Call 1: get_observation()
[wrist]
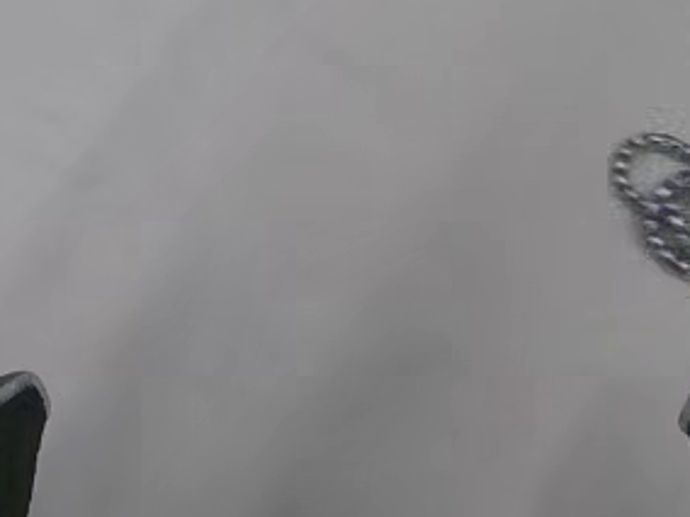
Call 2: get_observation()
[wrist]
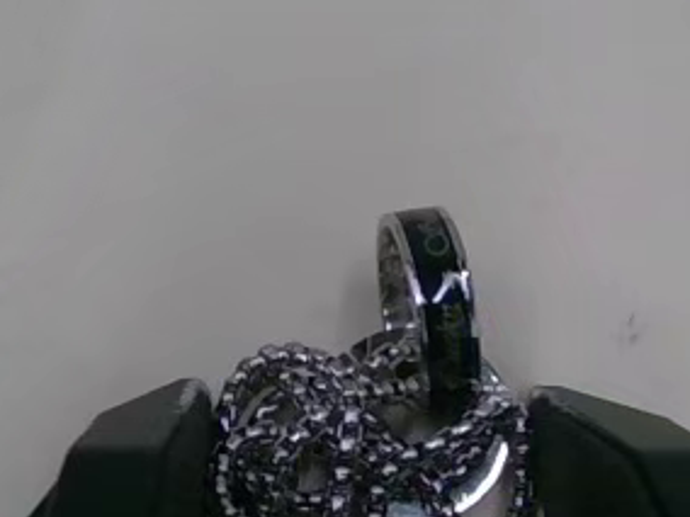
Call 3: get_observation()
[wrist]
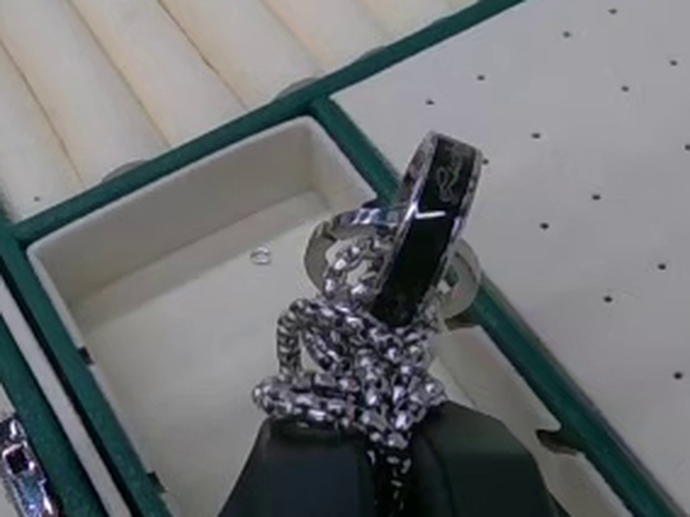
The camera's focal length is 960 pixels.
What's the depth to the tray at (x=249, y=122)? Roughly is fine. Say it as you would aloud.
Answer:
fifteen centimetres
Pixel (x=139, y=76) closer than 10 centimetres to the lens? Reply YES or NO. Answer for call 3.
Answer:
NO
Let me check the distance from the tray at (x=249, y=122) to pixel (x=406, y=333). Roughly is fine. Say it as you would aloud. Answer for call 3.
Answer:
seven centimetres
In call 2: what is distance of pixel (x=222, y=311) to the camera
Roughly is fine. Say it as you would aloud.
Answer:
twelve centimetres
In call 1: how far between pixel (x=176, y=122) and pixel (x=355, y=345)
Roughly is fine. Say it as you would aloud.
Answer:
four centimetres
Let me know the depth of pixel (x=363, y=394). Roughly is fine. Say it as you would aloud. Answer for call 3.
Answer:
nine centimetres
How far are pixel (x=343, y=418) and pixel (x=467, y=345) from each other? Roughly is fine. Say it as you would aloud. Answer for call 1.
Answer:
two centimetres
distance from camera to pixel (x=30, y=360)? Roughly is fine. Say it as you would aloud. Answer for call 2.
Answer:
eleven centimetres
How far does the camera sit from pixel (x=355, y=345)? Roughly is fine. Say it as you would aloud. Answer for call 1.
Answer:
thirteen centimetres
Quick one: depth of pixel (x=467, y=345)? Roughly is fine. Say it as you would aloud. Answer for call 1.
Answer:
thirteen centimetres
